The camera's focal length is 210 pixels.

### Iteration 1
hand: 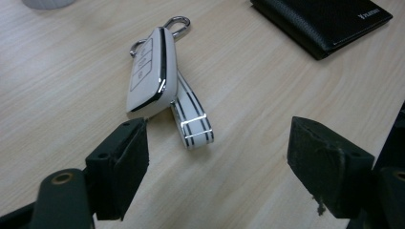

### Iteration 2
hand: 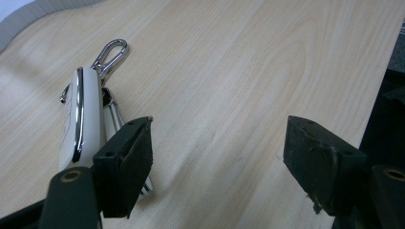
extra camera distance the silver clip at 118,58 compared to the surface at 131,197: 102 millimeters
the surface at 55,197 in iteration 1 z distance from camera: 54 millimeters
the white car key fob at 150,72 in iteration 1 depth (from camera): 138 millimeters
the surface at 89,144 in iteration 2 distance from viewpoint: 111 millimeters
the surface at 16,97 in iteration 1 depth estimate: 158 millimeters
